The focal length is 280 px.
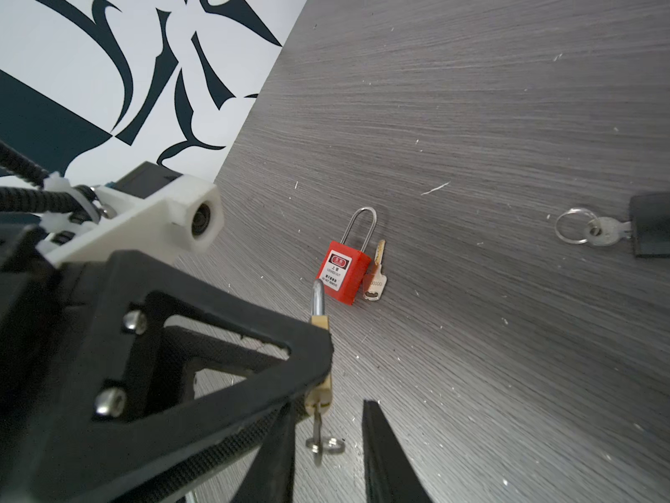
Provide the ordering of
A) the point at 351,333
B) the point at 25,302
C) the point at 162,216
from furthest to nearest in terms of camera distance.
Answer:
the point at 351,333
the point at 162,216
the point at 25,302

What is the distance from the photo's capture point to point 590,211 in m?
0.18

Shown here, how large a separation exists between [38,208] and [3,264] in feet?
0.24

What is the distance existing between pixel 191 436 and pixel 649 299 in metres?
0.22

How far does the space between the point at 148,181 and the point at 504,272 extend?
0.733 feet

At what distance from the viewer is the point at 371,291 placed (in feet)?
0.82

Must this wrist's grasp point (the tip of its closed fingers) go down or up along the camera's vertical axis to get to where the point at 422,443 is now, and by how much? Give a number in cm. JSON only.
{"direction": "down", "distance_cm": 6.9}

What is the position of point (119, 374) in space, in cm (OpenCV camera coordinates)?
(-5.7, 3.1, 7.4)

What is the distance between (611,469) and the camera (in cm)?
13.8

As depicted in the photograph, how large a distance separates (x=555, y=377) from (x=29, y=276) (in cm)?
23.0

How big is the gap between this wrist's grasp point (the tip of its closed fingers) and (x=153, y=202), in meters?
0.12

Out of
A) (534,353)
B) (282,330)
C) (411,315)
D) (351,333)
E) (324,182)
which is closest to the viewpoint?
(282,330)

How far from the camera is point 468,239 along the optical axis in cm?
21.5

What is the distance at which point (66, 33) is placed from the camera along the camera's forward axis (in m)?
0.41

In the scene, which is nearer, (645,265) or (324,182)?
(645,265)

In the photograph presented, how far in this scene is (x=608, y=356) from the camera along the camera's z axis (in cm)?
15.1

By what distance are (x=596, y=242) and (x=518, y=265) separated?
0.133ft

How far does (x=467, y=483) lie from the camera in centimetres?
16.8

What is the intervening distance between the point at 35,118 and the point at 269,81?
1.182ft

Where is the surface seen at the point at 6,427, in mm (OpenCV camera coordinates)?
(-75, 38, 62)

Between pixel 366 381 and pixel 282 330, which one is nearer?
pixel 282 330

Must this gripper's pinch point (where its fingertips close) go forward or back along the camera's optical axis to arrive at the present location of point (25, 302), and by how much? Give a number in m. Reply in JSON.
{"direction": "back", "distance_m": 0.025}

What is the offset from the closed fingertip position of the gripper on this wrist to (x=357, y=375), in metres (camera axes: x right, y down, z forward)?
(0.021, 0.045, 0.139)

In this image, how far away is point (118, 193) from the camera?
0.14 meters

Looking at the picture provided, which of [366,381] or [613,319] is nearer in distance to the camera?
[613,319]

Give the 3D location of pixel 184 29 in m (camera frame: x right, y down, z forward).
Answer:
(-0.265, -0.363, 0.492)

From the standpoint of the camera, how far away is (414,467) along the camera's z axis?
0.610 ft
